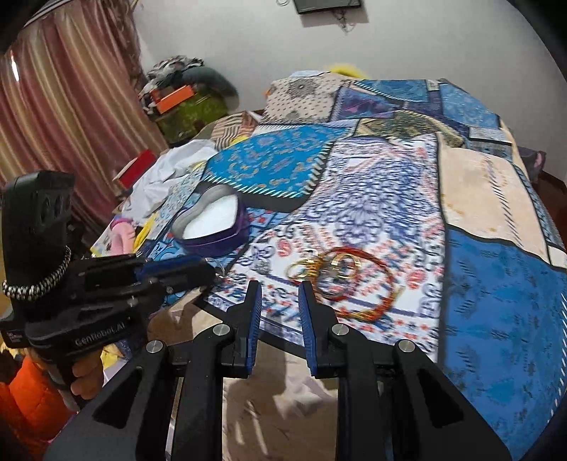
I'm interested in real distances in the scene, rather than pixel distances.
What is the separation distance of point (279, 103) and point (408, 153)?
1.686 feet

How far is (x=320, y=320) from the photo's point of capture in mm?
85

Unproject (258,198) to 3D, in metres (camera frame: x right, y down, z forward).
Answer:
(-0.025, -0.051, 0.304)

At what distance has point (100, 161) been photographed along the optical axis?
126.3 cm

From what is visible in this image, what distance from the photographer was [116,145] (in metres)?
1.343

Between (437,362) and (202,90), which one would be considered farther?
(202,90)

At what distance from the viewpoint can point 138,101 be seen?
1.335 metres

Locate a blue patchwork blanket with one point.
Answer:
[496, 284]

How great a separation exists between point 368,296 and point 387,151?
19.2 cm

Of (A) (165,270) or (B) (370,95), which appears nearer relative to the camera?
(A) (165,270)

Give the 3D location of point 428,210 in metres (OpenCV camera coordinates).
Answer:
(0.143, -0.022, 0.168)

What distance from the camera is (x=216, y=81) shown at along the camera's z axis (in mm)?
1323

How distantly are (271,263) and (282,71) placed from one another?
5.217ft

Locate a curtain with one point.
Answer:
(52, 124)

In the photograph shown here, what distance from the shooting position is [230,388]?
4.18 inches

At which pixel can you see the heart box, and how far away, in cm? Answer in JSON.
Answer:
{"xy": [212, 216], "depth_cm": 27.0}

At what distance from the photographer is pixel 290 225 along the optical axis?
0.195 m

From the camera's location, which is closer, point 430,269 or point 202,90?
point 430,269

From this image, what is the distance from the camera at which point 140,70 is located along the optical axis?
4.364 ft

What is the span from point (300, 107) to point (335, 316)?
0.611 meters
